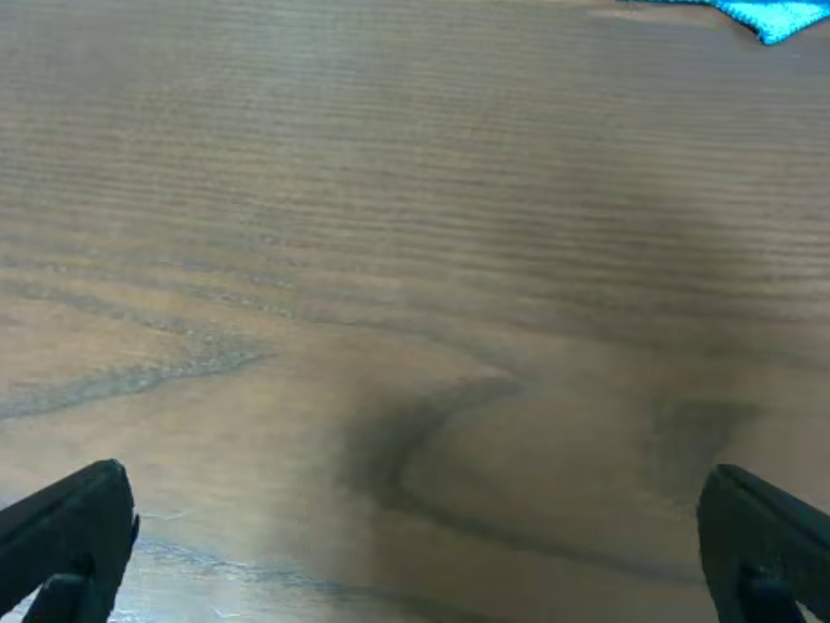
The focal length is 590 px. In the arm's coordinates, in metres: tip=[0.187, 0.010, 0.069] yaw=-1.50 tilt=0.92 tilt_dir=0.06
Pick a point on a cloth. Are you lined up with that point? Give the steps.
Cloth: pixel (776, 0)
Spot straight below the gripper: (403, 553)
Offset right in the picture ≈ 0.166 m
Offset up in the picture ≈ 0.228 m
Picture right, in the arm's axes = (cos(yaw), sin(yaw)) = (cos(-1.50), sin(-1.50)) = (0.071, -0.997)
Picture up, in the arm's axes = (-sin(yaw), cos(yaw)) = (0.997, 0.071)
Move = offset right × picture right + offset up × picture up = 0.166 × (0.071, -0.997) + 0.228 × (0.997, 0.071) = (0.239, -0.149) m
New position = tip + move = (0.187, 0.010) + (0.239, -0.149) = (0.426, -0.139) m
Length of the move = √(0.239² + (-0.149)²) = 0.282 m
Lined up (within 0.02 m)? 0.282 ≥ 0.02, so no
